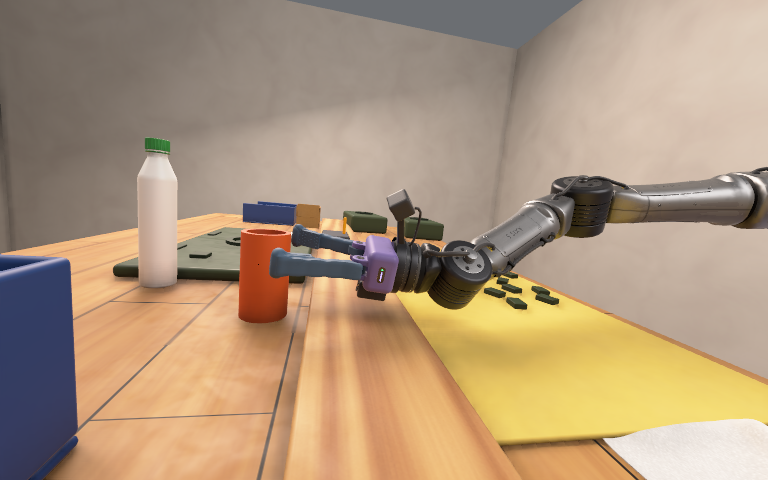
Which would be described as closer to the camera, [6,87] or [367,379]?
[367,379]

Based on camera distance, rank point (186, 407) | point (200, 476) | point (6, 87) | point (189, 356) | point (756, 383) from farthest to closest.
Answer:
point (6, 87) > point (756, 383) > point (189, 356) > point (186, 407) > point (200, 476)

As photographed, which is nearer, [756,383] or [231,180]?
[756,383]

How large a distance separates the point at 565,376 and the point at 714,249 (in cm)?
174.0

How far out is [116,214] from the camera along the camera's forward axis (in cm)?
263.9

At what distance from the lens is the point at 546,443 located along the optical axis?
225mm

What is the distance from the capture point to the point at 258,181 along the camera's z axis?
2807mm

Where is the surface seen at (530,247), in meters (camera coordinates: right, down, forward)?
(0.217, 0.011, 0.453)

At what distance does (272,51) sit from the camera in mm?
2668

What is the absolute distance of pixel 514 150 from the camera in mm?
2993

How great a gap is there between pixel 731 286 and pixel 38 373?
2.085m

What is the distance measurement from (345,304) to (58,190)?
11.257 feet

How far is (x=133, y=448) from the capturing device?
7.43 inches

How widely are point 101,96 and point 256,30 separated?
4.485ft

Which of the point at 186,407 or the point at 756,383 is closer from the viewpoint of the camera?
the point at 186,407

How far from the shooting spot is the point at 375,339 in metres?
0.316

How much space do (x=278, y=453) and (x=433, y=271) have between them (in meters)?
0.230

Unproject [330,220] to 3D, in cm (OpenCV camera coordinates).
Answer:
(-28.3, -10.3, 161.7)

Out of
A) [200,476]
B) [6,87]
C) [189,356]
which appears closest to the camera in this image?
[200,476]

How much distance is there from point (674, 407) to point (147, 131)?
11.175 feet

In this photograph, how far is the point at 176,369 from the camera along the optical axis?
0.271 m

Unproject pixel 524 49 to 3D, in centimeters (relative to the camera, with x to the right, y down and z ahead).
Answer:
(135.2, -183.3, 294.5)

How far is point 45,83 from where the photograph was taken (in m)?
2.413
